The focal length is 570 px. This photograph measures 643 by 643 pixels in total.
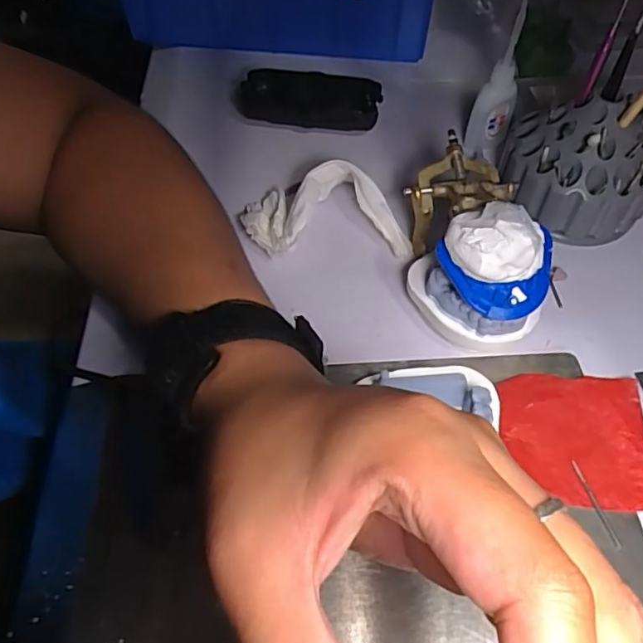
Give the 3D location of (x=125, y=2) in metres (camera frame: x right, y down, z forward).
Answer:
(-0.174, -0.284, 0.489)

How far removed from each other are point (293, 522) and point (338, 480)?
0.057 feet

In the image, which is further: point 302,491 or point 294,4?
point 294,4

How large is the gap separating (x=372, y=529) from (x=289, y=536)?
5.2cm

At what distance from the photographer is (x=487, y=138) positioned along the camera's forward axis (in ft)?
1.43

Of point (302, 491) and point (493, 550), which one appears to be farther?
point (302, 491)

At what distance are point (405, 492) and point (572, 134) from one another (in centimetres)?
37.3

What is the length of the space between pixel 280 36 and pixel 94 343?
325 millimetres

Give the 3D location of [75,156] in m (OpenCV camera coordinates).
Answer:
(-0.133, -0.090, 0.308)

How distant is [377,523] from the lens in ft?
0.64

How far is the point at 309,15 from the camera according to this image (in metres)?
0.48

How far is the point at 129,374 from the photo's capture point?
1.088ft

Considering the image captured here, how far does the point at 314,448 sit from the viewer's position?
16.1cm

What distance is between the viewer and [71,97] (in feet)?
1.05

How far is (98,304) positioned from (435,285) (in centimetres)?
20.7

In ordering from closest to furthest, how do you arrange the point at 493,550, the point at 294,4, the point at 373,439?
the point at 493,550 < the point at 373,439 < the point at 294,4

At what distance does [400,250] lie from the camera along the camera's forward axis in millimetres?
377

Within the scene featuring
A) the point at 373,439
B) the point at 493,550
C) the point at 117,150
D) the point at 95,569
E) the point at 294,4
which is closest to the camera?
the point at 493,550

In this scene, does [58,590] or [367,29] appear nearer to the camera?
[58,590]

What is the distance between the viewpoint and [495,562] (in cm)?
12.1

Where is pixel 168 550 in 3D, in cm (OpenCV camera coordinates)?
(-6.9, 10.2, 27.1)

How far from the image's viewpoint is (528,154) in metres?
0.43
